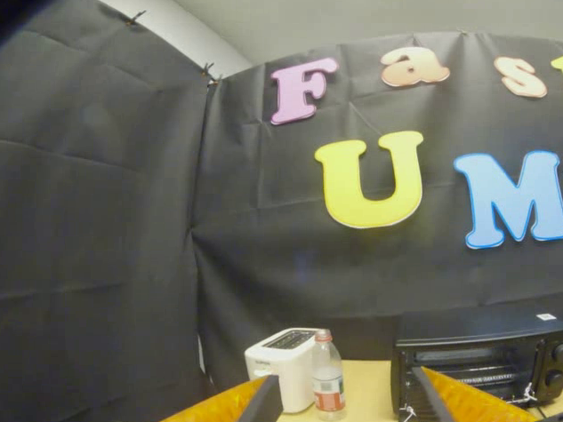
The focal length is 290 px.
From this vantage point, how far off is the spot at pixel [255, 354] in mm? No need to be exact. Number only.
Answer:
533
What depth would a depth sensor at the camera report for the spot at pixel [517, 317] in mm? No need to be exact. Number only.
Answer:
392
Is it the case that the spot at pixel [358, 405] is closer to the camera than the spot at pixel [261, 330]?
Answer:
Yes
I'd like the distance from the camera to the spot at pixel [518, 131]. [mm] No need to be exact. Number only.
Answer:
686
